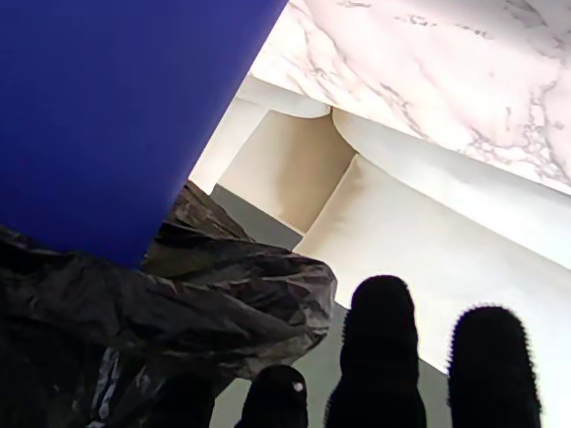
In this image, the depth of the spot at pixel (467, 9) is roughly 27.9 cm.
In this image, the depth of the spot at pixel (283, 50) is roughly 43.3 cm.
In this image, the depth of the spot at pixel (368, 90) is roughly 41.2 cm.
